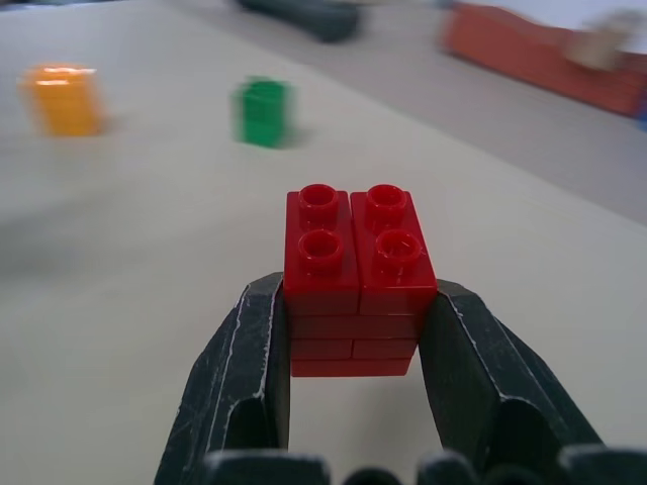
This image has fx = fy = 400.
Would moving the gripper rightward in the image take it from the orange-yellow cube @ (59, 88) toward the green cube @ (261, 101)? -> Yes
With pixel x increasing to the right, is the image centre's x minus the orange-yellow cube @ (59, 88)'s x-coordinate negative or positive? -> Positive
